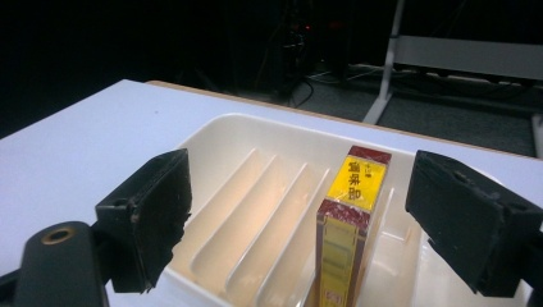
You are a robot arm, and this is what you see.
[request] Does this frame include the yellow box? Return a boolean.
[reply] true
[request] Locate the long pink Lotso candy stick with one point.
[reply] not in frame
